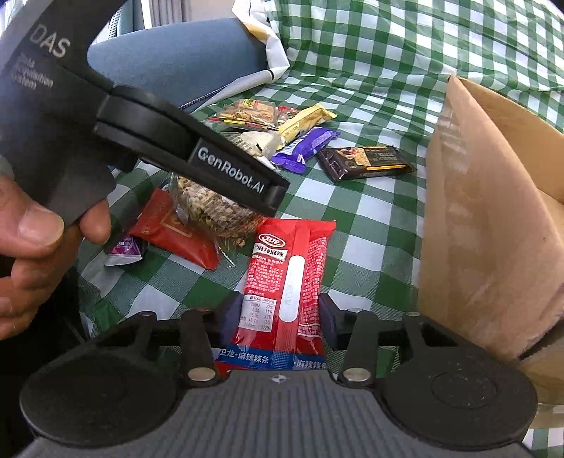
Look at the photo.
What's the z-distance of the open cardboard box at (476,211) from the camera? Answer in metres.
~0.116 metres

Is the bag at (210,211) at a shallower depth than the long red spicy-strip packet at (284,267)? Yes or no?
no

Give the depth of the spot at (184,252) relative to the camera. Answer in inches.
~7.7 inches

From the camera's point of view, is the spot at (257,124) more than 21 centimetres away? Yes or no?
yes

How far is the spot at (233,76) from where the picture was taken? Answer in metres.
~0.428 metres

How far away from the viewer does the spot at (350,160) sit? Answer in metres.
~0.287 metres

